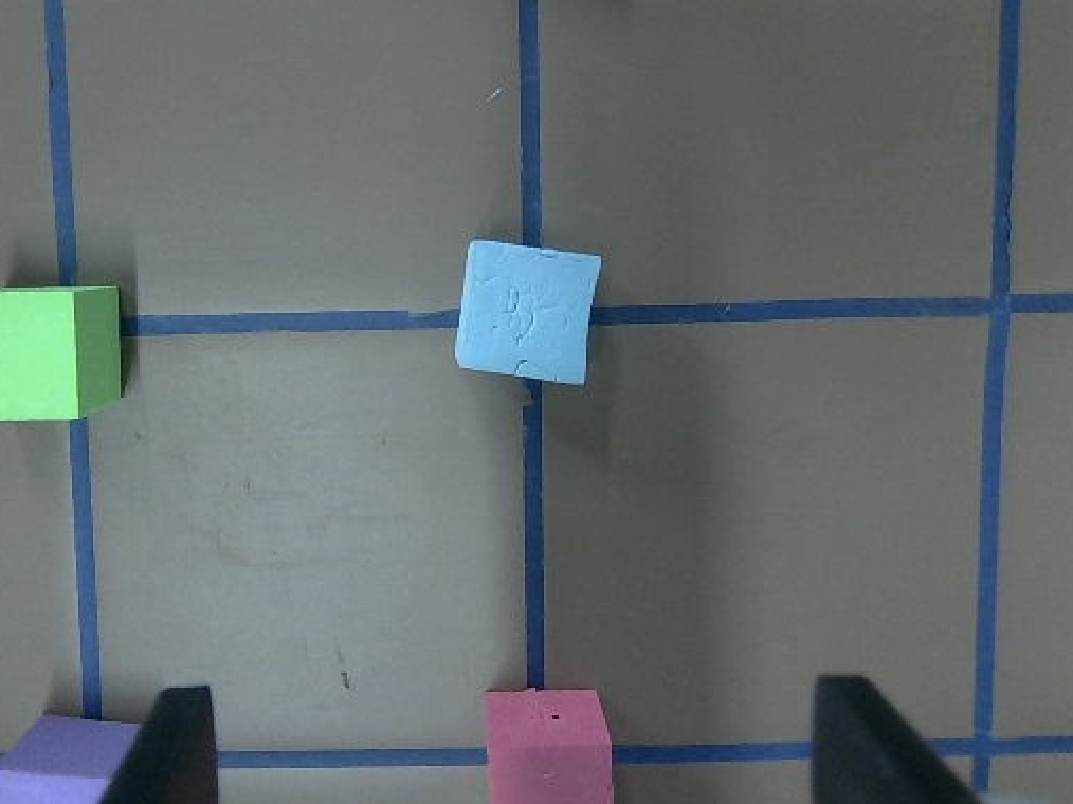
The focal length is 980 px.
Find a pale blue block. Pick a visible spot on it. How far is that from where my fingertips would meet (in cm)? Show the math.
Where the fingertips would meet: pixel (507, 702), depth ~ 16.0 cm
Pale blue block: pixel (525, 295), depth ~ 44.9 cm
Forward = object depth - fingertip depth = 44.9 - 16.0 = 28.9 cm
Right of the fingertips ~ 3.1 cm
Down from the fingertips ~ -8.3 cm
Straight-line distance = sqrt(forward**2 + right**2 + down**2) = sqrt(28.9**2 + 3.1**2 + (-8.3)**2) = 30.2 cm
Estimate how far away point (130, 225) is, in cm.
50.8
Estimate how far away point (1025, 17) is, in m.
0.49
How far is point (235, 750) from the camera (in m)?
0.53
